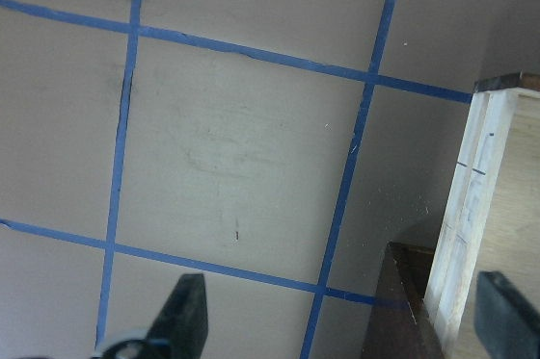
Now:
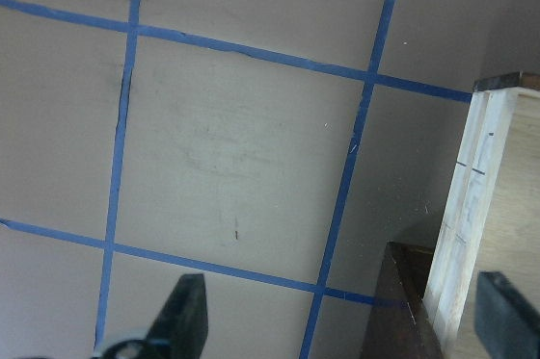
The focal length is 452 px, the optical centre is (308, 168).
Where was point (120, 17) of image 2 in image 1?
[121, 18]
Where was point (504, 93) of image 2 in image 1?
[505, 94]
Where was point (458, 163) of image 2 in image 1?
[459, 163]
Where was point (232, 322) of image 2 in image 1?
[233, 323]
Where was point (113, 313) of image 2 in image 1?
[114, 313]
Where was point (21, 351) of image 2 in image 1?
[22, 352]
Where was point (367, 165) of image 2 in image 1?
[368, 165]
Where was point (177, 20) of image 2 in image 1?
[178, 21]
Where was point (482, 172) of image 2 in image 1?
[483, 173]
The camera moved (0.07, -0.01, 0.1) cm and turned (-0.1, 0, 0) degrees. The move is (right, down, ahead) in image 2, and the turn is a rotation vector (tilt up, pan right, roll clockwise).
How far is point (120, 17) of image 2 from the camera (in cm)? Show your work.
Match in image 1: (121, 18)
Lens distortion: small
Without the rotation = (121, 18) rotated by (0.1, 0, 0) degrees = (121, 17)
Disparity in x = 121 − 120 = 1 px, too small to triangulate
Depth by eye ≈ 43.3 cm
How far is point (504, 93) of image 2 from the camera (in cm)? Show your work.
Match in image 1: (505, 94)
Lens distortion: small
Without the rotation = (505, 94) rotated by (0.1, 0, 0) degrees = (505, 93)
Disparity in x = 505 − 504 = 1 px, too small to triangulate
Depth by eye ≈ 28.5 cm
